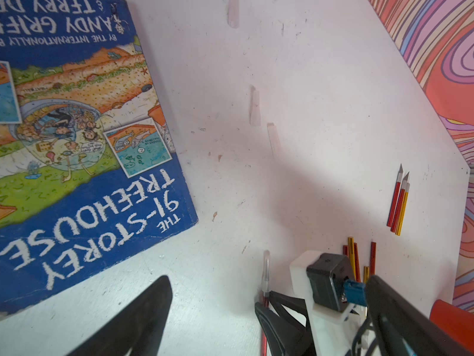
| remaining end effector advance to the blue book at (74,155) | 7.3 cm. |
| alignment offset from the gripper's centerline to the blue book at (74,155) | 14.1 cm left; 3.5 cm up. |
